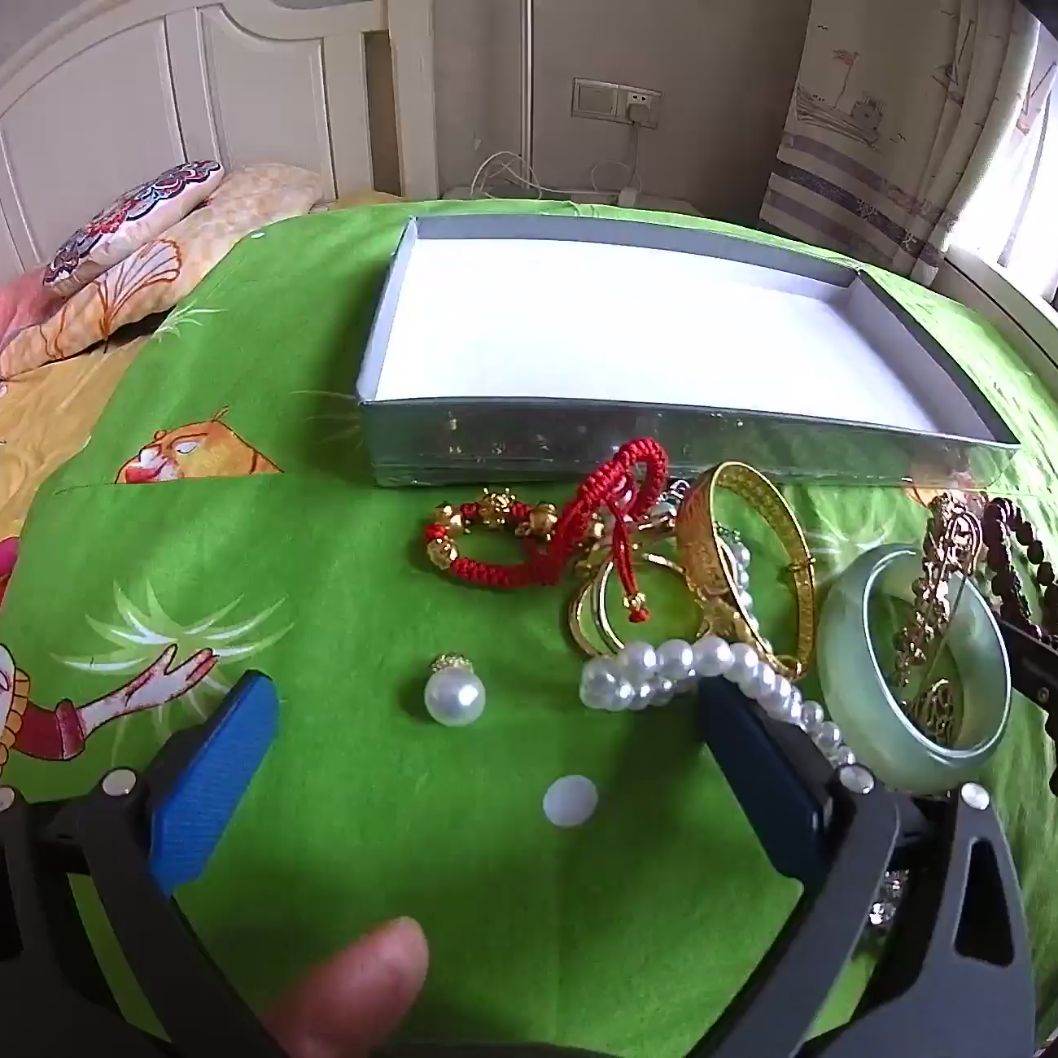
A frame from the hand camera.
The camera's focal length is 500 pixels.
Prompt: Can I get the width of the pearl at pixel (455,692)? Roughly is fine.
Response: 13 millimeters.

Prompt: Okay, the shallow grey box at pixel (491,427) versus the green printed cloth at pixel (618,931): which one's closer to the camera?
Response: The green printed cloth.

